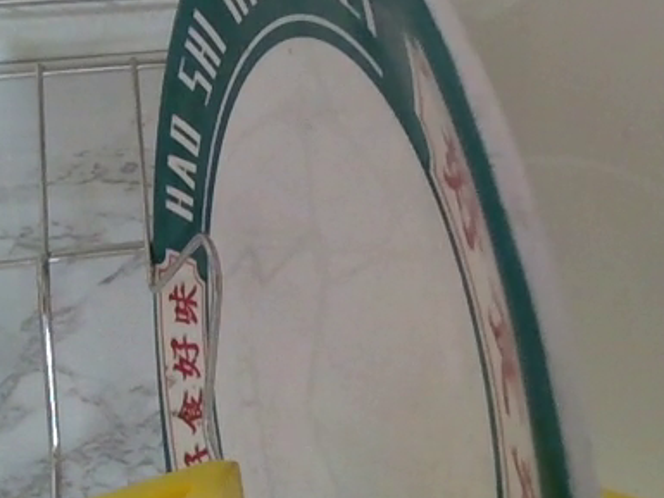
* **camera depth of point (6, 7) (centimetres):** 20.8
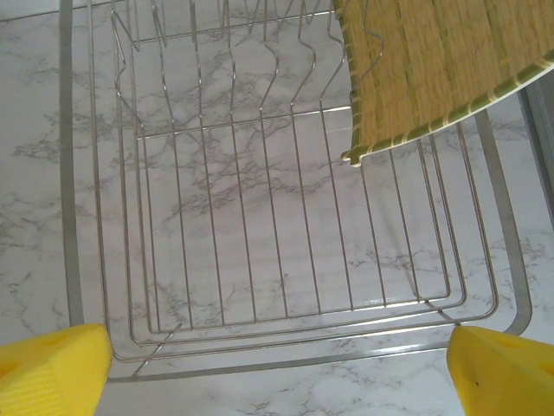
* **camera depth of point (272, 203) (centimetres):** 35.3
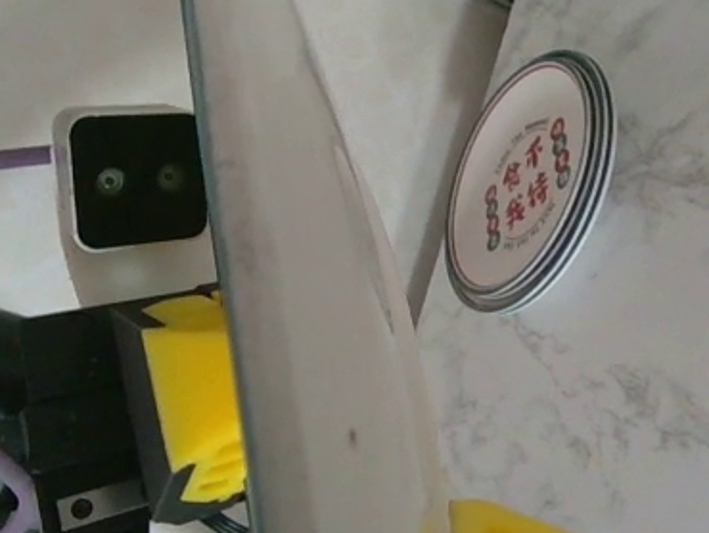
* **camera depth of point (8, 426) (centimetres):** 27.9
